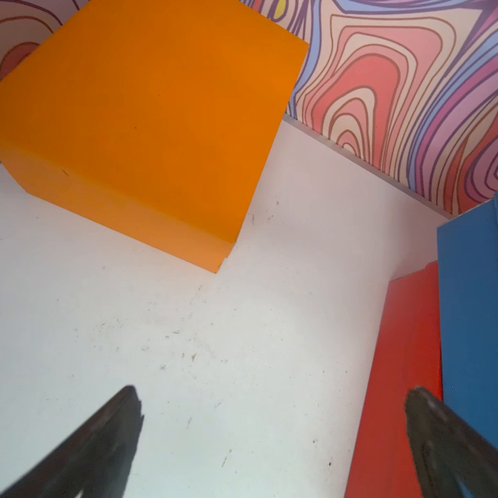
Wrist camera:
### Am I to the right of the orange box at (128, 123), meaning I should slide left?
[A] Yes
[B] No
A

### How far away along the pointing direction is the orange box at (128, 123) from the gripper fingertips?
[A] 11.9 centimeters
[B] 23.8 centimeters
B

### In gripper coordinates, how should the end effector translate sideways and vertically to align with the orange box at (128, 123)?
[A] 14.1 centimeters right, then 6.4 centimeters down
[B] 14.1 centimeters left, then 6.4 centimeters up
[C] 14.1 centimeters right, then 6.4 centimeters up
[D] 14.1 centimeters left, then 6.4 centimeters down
B

